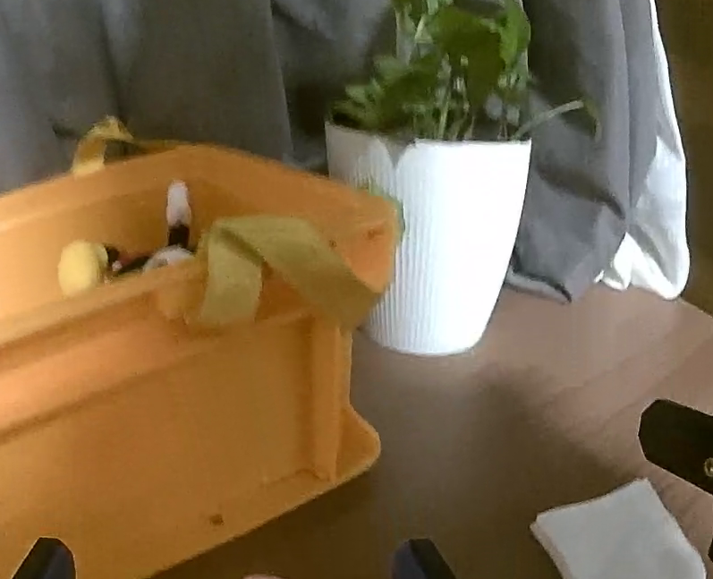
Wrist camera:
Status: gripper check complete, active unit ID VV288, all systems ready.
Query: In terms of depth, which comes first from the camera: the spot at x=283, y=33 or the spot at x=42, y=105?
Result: the spot at x=42, y=105
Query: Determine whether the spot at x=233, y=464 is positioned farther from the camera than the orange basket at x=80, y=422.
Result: yep
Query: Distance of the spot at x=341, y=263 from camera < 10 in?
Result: yep
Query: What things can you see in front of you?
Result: Orange bin, potted plant, curtain, folded white cloth
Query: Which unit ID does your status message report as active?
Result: The active unit ID is VV288.
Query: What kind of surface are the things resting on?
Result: A brown wood-like surface
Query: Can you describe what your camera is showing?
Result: An orange bin with yellow straps and a few small items inside stands on a brown surface beside a leafy plant in a white pot, with a grey curtain behind and a folded white cloth nearby.
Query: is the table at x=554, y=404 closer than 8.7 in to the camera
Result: nope
